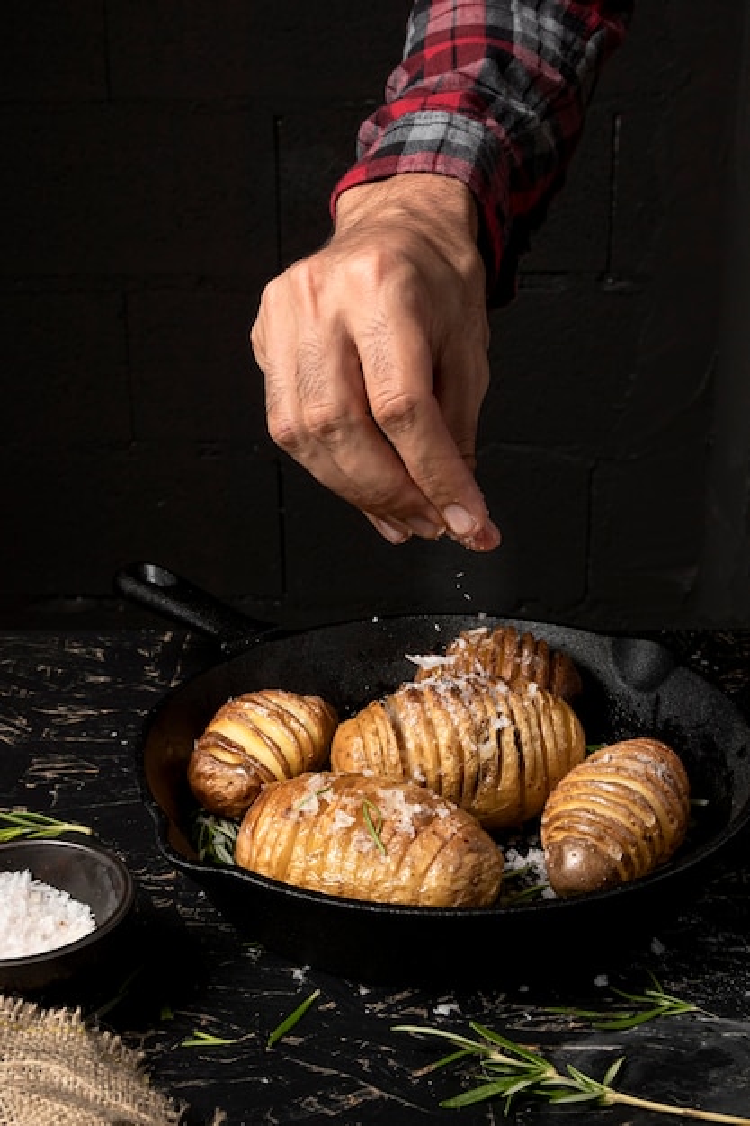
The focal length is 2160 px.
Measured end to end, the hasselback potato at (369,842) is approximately 9.8 centimeters.
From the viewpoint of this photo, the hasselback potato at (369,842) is 80.6 centimeters away.
